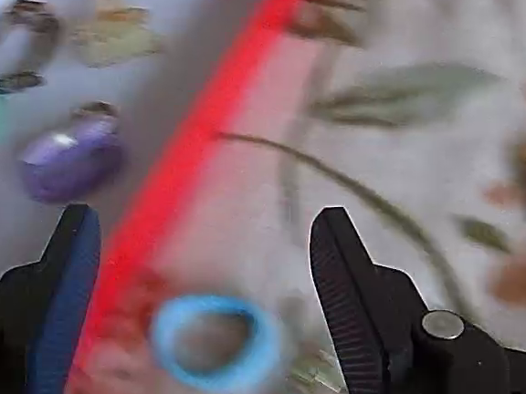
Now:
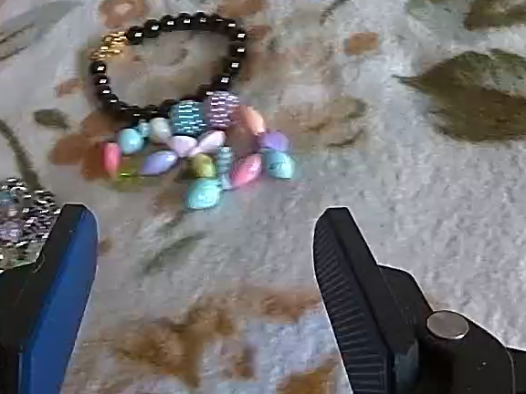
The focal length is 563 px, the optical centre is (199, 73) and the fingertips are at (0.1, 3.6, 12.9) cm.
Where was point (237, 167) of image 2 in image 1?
out of view
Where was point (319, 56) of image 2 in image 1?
out of view
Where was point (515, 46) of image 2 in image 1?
out of view
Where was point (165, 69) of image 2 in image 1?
out of view
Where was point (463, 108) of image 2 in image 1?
out of view
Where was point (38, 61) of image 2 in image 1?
[450, 145]
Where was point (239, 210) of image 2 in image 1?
out of view
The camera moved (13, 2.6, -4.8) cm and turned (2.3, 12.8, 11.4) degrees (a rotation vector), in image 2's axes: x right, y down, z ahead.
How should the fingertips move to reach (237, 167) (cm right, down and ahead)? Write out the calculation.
Same point in image 1: out of view, so can't triangulate
Depth ≈ 17.6 cm
Right of the camera = (x - centre x) * depth / focal length = (237 - 199) * 17.6 / 563 = 1.2 cm
Down from the camera = (y - centre y) * depth / focal length = (167 - 73) * 17.6 / 563 = 2.9 cm
Offset = (right, down, depth) - fingertips = (1.2, 2.9, 17.6) - (0.1, 3.6, 12.9) = (1.1, -0.7, 4.7) cm
Would the fingertips close on that exact spot? no
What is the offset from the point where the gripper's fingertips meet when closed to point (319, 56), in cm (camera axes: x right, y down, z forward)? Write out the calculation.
Same point in image 1: out of view, so can't triangulate
Depth ≈ 20.0 cm
Right of the camera = (x - centre x) * depth / focal length = (319 - 199) * 20.0 / 563 = 4.3 cm
Down from the camera = (y - centre y) * depth / focal length = (56 - 73) * 20.0 / 563 = -0.6 cm
Offset = (right, down, depth) - fingertips = (4.3, -0.6, 20.0) - (0.1, 3.6, 12.9) = (4.2, -4.2, 7.1) cm
Would the fingertips close on that exact spot? no
